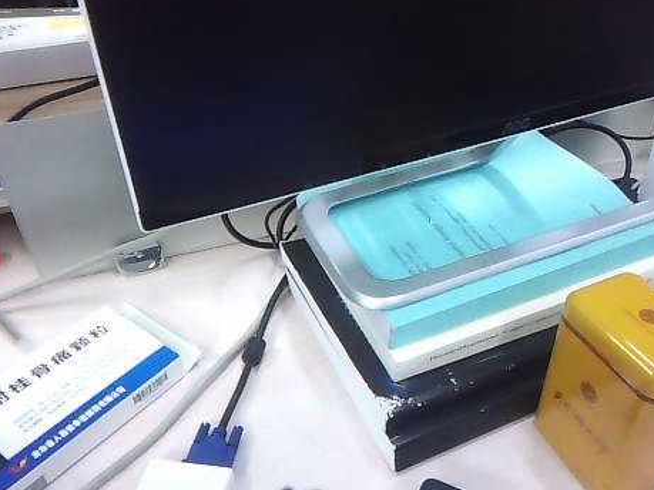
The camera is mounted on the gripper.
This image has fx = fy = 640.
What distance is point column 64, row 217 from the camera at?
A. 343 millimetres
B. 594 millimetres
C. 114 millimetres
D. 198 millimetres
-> B
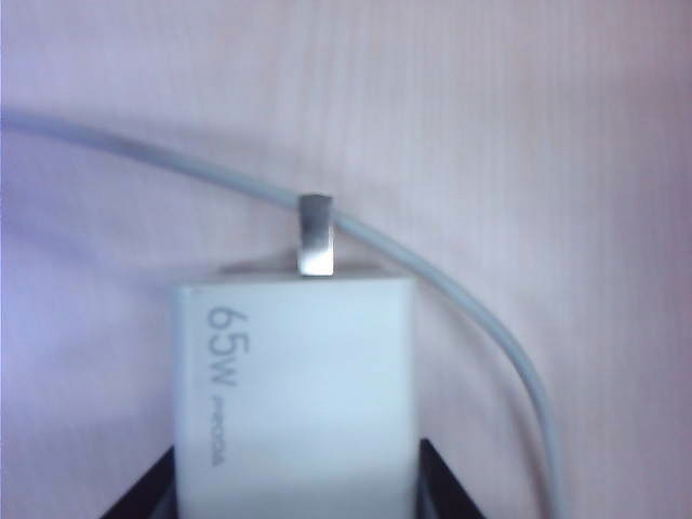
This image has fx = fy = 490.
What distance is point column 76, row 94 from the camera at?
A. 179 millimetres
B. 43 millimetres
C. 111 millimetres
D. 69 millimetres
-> C
